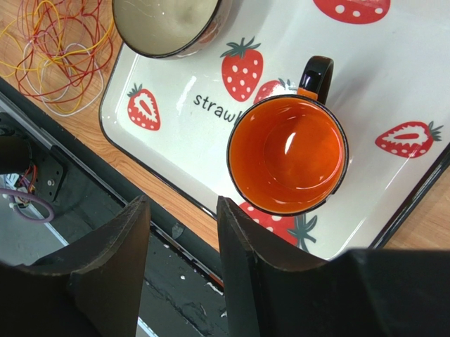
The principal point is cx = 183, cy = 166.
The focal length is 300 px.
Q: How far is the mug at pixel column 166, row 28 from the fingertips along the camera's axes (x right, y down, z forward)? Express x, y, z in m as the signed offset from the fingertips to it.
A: [-0.018, -0.172, 0.189]
